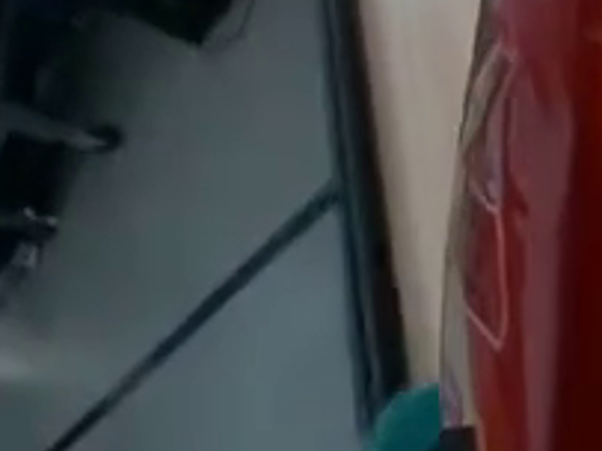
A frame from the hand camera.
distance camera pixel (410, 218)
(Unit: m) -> Approximately 0.498 meters
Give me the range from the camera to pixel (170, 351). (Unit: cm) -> Approximately 282.1 centimeters
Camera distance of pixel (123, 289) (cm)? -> Approximately 325.7 centimeters
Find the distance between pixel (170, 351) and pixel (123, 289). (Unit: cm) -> Approximately 50.4 centimeters
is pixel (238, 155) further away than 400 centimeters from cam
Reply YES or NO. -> NO
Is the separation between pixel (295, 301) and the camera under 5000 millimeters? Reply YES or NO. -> YES
